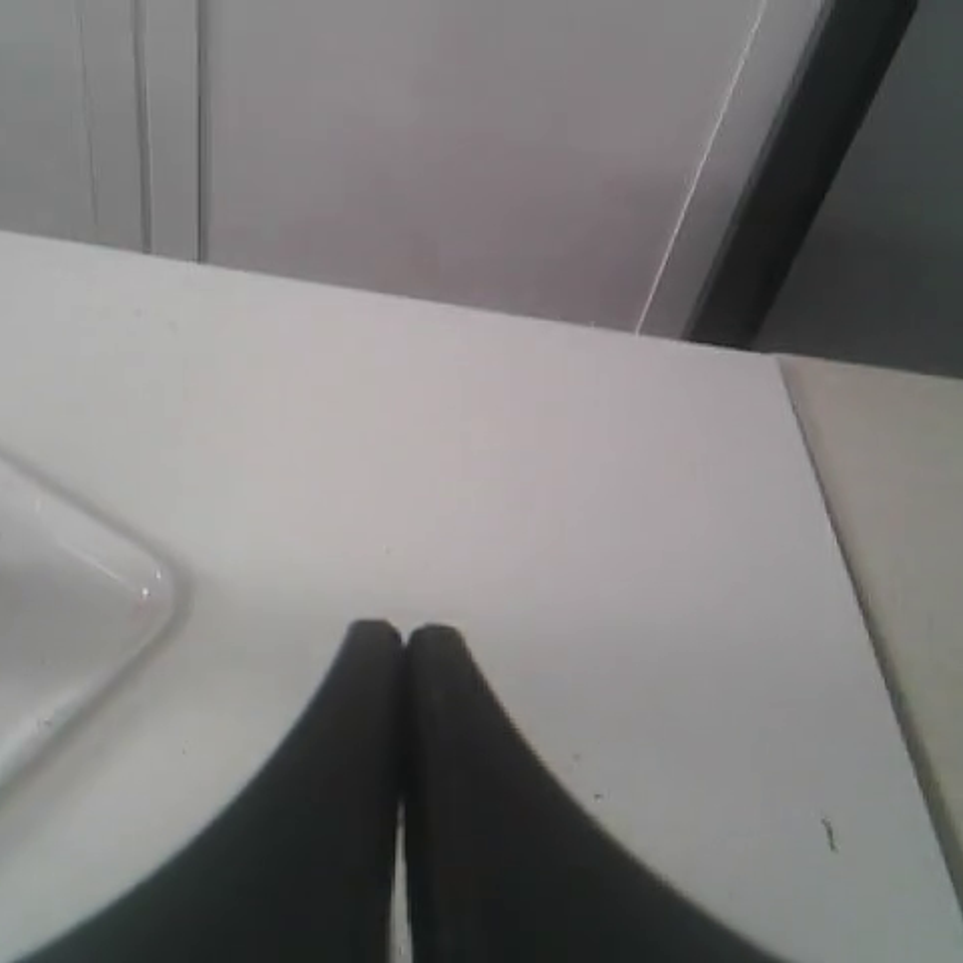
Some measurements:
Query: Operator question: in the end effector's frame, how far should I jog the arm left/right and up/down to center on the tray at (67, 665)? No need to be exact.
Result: You'd move 6 in left and 7 in down.
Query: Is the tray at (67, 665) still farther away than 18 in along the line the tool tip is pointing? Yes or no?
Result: No.
